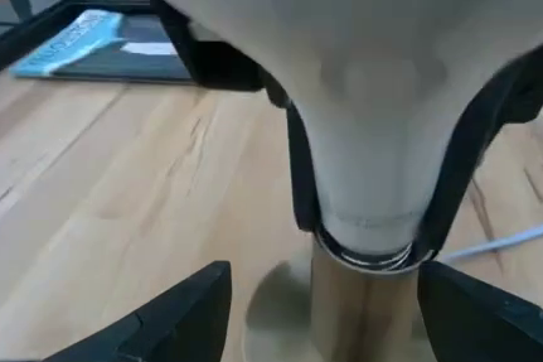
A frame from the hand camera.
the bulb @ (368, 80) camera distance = 67 mm.
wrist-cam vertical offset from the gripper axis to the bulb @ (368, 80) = Up: 52 mm.
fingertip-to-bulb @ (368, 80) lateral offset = Right: 2 mm.
